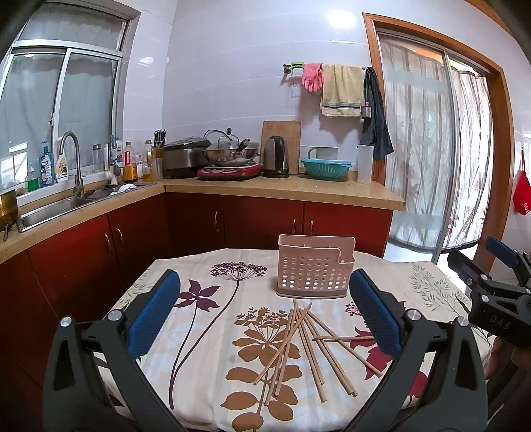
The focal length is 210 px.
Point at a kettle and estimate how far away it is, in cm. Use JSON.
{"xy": [275, 149], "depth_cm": 103.8}
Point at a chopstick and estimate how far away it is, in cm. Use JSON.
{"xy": [292, 332], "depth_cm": 35.9}
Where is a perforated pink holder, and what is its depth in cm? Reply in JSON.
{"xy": [316, 266], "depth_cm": 43.8}
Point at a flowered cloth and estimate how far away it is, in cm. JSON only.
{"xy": [224, 329], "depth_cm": 37.2}
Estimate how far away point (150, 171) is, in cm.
110.0
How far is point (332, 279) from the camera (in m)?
0.449
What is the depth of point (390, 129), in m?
1.208
